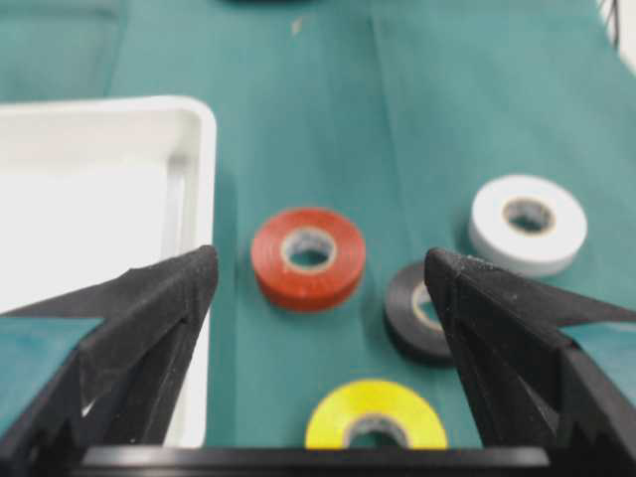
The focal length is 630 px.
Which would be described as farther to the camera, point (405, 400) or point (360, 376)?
point (360, 376)

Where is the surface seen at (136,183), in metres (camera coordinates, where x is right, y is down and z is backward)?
(-0.129, -0.038, -0.475)

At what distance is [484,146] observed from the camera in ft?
1.657

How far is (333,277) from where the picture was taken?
399 mm

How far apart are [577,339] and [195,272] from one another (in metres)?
0.080

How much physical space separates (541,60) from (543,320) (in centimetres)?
54.1

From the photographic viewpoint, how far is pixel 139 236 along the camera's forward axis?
17.39 inches

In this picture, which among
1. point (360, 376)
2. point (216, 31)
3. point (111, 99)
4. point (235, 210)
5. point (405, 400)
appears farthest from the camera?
point (216, 31)

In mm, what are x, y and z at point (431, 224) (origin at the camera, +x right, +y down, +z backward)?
(89, -7, -453)

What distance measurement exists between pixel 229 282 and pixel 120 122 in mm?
155

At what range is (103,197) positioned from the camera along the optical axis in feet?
1.527

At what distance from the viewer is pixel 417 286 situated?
396 mm

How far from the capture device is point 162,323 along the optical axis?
0.116m

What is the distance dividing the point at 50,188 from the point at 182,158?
100 millimetres

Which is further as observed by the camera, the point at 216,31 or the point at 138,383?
the point at 216,31

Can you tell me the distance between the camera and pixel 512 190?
1.471 feet

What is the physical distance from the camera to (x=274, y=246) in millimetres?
414
